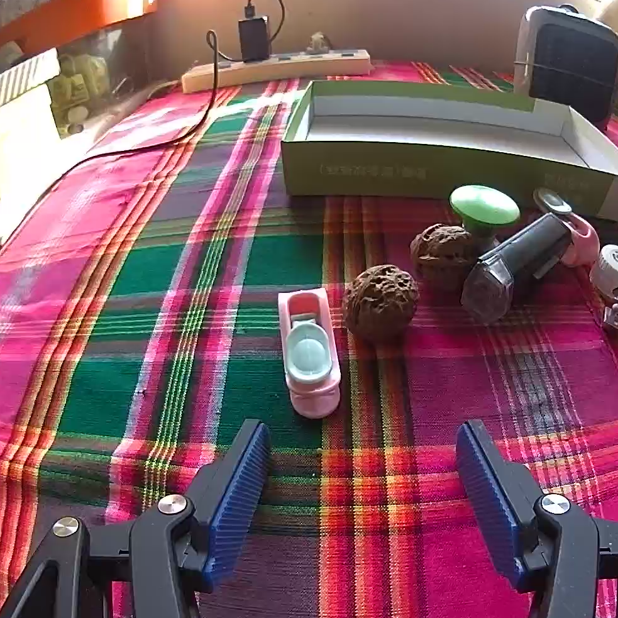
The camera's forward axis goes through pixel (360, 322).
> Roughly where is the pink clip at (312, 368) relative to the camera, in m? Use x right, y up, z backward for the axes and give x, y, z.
[-0.016, -0.012, -0.118]
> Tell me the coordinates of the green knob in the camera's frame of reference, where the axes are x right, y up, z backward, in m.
[0.055, 0.054, -0.162]
